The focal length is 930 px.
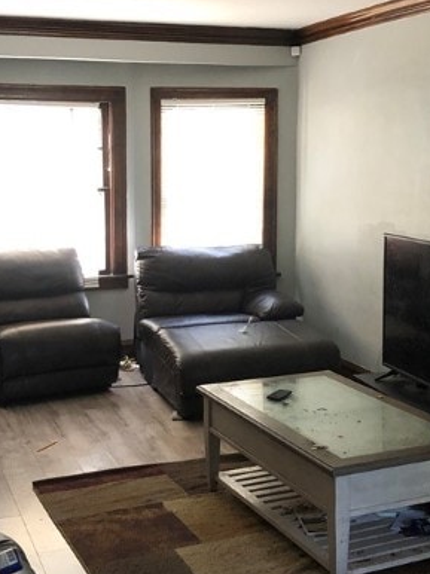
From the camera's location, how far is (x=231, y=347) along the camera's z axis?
17.7 feet

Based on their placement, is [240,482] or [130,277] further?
[130,277]

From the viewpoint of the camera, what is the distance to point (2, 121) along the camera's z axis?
20.9 feet

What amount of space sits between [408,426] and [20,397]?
9.14ft

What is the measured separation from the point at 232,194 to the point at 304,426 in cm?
346

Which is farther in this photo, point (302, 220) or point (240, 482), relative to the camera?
point (302, 220)

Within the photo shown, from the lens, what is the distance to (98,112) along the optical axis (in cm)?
659

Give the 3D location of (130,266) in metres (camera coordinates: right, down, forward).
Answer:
(-0.61, -0.15, 6.79)

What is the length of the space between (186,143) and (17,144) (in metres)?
1.20

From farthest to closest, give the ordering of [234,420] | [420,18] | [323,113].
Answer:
[323,113] > [420,18] > [234,420]

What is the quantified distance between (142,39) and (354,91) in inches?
57.6

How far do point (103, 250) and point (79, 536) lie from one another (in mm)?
3211

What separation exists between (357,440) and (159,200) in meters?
3.63

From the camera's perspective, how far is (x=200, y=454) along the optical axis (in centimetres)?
482

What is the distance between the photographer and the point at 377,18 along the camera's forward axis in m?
5.52

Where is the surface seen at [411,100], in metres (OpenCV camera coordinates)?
(1.13, -1.08, 5.30)

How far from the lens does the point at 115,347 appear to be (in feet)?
19.1

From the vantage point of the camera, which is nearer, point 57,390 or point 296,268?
point 57,390

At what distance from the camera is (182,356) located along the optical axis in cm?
530

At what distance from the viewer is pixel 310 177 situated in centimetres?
671

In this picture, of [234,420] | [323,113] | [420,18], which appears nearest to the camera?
[234,420]

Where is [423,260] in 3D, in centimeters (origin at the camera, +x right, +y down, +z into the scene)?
(96, -12, 426)

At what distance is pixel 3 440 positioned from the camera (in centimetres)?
505
